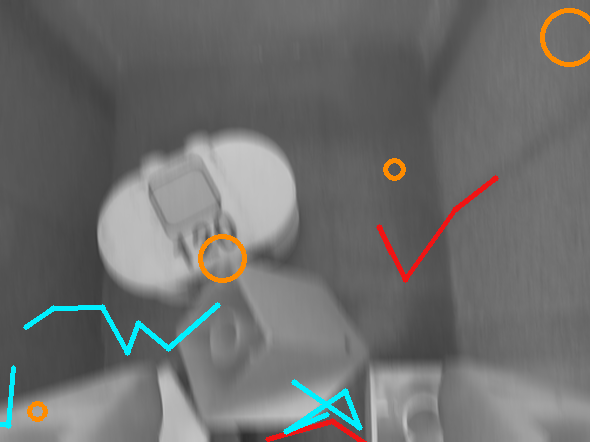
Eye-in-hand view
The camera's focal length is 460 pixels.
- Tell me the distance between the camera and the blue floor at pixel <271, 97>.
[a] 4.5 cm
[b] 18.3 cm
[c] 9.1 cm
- [b]
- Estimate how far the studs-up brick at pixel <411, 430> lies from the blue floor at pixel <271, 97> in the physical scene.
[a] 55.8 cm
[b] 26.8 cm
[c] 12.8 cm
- [c]
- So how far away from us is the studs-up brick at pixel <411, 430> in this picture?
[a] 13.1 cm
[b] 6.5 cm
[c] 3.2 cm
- [a]
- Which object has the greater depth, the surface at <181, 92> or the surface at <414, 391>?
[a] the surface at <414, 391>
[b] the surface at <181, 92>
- [b]
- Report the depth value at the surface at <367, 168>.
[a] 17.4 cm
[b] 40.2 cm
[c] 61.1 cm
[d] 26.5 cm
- [a]
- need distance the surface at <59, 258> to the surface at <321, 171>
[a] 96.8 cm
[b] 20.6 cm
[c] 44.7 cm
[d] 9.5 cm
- [d]
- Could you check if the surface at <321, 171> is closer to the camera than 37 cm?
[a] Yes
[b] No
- [a]
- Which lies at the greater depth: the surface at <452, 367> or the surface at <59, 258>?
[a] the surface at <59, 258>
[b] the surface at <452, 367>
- [a]
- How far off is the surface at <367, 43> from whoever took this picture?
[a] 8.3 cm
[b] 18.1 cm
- [b]
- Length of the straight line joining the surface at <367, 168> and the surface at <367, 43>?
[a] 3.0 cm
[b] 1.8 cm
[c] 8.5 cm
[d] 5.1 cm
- [d]
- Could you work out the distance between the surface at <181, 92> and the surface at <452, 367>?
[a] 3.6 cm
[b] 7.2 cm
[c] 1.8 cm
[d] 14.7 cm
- [d]
